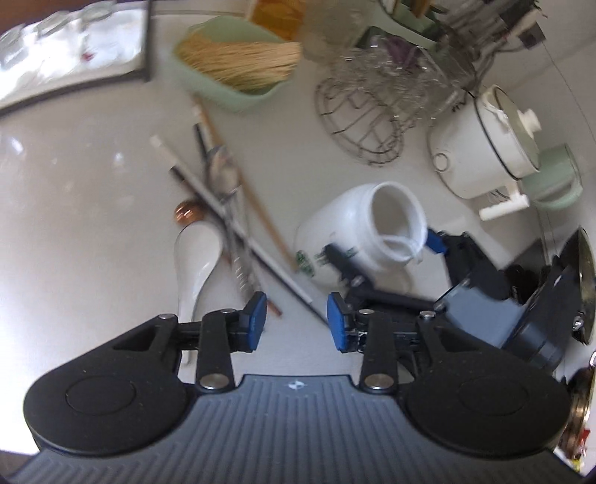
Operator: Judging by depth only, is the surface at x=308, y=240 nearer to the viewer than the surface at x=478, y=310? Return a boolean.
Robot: false
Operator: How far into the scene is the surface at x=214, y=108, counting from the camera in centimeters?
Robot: 31.5
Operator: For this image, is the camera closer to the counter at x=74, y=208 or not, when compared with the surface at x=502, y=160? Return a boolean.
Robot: true
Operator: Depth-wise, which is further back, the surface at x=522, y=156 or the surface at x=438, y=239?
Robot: surface at x=522, y=156
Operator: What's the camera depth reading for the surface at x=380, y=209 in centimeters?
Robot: 25.5
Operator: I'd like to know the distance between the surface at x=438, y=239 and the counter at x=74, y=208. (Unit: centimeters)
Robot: 36.7
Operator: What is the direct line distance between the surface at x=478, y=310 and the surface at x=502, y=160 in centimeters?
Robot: 32.2
